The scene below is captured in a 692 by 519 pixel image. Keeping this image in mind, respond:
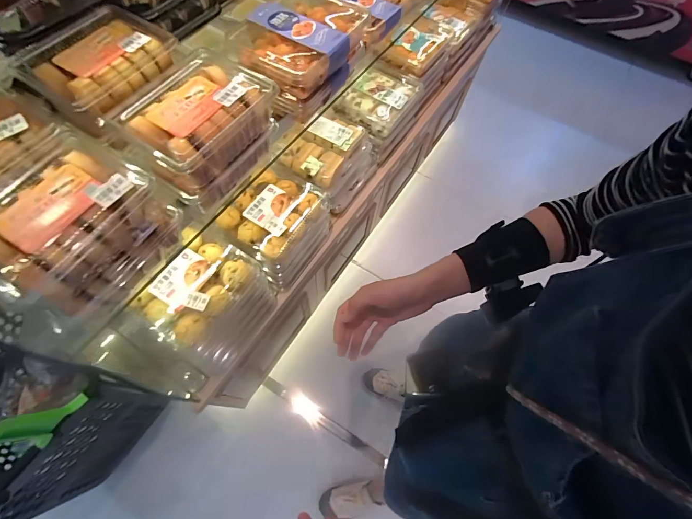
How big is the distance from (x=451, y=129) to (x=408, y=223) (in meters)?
0.593

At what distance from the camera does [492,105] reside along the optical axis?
2.057 meters

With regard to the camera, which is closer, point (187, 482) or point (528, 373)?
point (528, 373)

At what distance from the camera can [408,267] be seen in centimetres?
177.6

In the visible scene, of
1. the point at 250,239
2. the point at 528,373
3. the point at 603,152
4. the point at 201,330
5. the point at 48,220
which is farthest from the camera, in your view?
the point at 603,152

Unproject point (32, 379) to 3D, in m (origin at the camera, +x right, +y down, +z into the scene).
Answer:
(-0.996, 0.380, 1.093)

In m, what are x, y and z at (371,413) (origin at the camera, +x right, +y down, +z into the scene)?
(0.093, 0.559, 1.276)

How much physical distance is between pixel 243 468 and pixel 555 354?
4.730 feet

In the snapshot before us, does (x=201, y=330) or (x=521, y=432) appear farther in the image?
(x=201, y=330)

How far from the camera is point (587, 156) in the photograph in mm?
2022

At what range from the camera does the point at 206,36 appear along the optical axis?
1.042 meters

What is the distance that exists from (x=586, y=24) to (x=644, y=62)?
0.414m

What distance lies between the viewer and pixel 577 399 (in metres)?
0.260

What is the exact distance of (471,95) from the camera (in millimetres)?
2035

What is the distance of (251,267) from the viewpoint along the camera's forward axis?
0.694 metres

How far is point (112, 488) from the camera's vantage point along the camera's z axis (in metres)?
1.128

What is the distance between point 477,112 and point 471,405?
2002 millimetres

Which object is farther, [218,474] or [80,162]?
[218,474]

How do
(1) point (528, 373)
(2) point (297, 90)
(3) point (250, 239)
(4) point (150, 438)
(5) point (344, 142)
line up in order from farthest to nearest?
(4) point (150, 438), (5) point (344, 142), (3) point (250, 239), (2) point (297, 90), (1) point (528, 373)

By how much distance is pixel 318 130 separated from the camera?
864mm

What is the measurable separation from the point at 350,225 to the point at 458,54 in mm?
678

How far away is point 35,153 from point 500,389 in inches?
24.58

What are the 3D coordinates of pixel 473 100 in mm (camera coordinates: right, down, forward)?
(742, -934, 2014)
